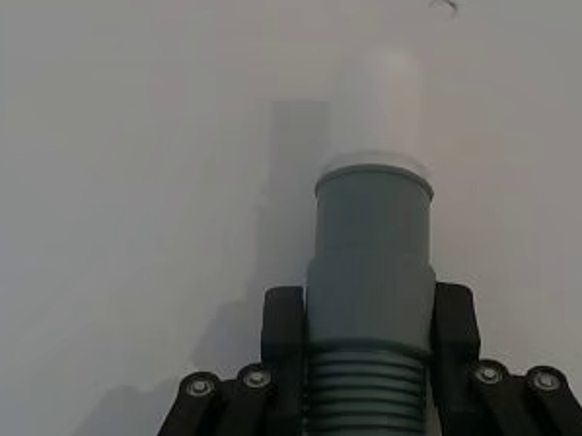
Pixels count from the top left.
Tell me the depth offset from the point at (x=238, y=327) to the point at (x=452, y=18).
3.0 cm
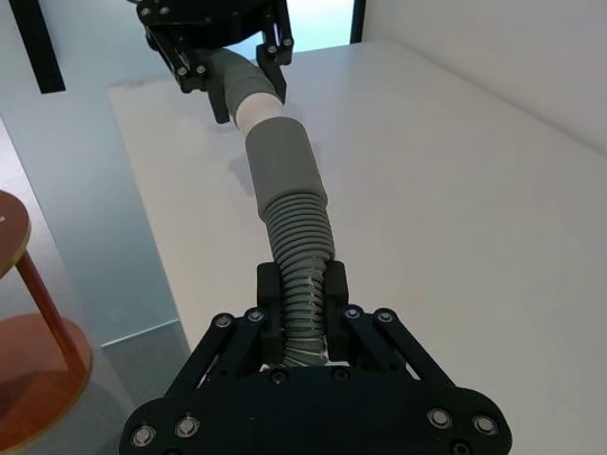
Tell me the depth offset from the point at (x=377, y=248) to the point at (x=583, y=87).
15.5 cm
